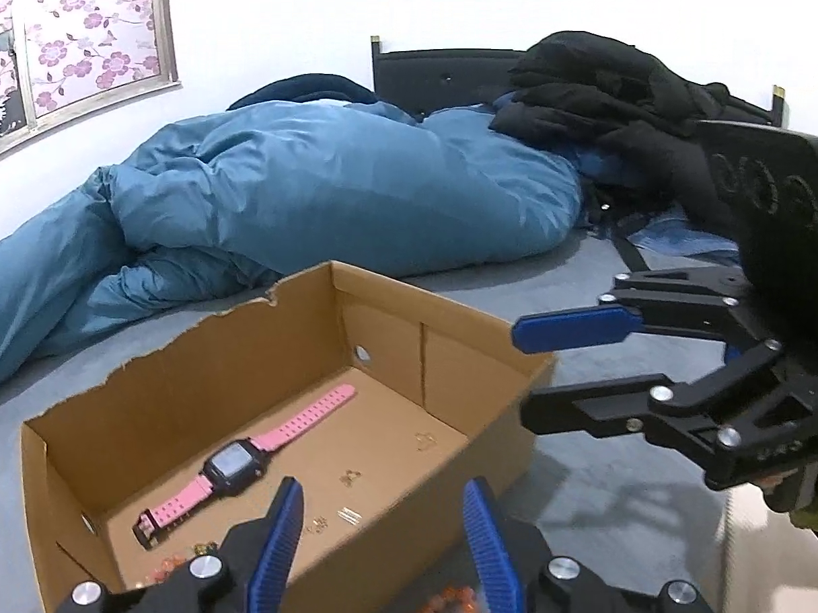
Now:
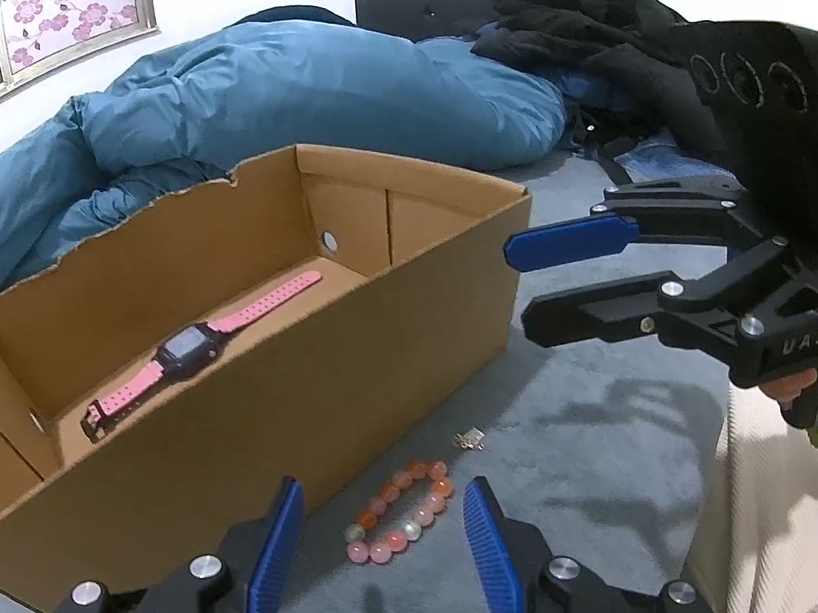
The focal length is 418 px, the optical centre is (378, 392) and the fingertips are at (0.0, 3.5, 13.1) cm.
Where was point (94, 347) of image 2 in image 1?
[141, 456]
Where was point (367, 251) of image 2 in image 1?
[400, 371]
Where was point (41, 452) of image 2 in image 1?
[93, 554]
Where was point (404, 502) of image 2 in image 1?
out of view
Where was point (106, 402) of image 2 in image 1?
[158, 512]
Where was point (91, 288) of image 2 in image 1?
[138, 405]
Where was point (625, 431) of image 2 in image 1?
[626, 539]
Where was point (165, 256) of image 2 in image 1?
[209, 375]
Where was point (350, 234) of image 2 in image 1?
[382, 351]
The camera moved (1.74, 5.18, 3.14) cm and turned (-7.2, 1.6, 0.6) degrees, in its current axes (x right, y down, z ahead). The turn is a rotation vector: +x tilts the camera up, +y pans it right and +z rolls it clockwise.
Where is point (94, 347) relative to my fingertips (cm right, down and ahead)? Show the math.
Same point in image 1: (141, 456)
Lens distortion: too large to triangulate
Depth by eye ≈ 26.5 cm
Right of the camera ≈ -21.7 cm
Down from the camera ≈ -3.4 cm
Offset = (right, down, depth) - fingertips = (-21.7, -3.4, 26.5) - (0.0, 3.5, 13.1) = (-21.7, -6.9, 13.4) cm
Between the fingers? no
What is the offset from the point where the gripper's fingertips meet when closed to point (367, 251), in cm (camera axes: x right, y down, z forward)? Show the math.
Same point in image 1: (400, 371)
Lens distortion: too large to triangulate
Depth by eye ≈ 32.8 cm
Right of the camera ≈ -0.9 cm
Down from the camera ≈ -11.5 cm
Offset = (right, down, depth) - fingertips = (-0.9, -11.5, 32.8) - (0.0, 3.5, 13.1) = (-0.9, -15.0, 19.7) cm
Between the fingers? no
